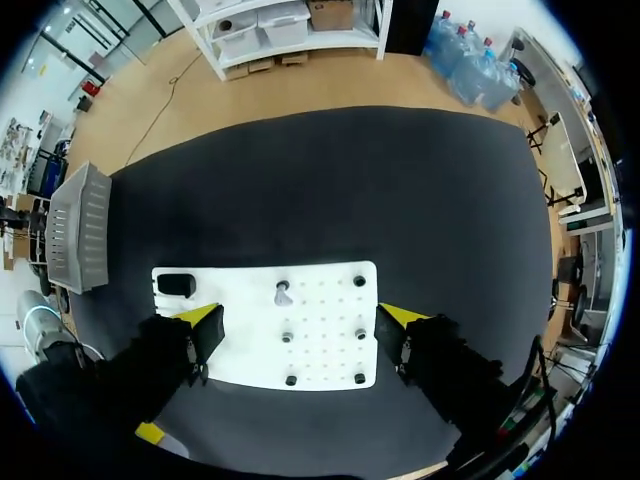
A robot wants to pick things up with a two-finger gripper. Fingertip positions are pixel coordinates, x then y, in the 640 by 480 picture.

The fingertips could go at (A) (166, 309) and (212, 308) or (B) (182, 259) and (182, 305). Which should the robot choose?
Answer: B

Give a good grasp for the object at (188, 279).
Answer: [[180, 264], [182, 301]]

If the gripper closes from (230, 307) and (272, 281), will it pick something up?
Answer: No

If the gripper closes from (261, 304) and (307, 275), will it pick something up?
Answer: Yes

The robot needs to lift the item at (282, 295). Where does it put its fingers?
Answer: [[270, 300], [299, 283]]

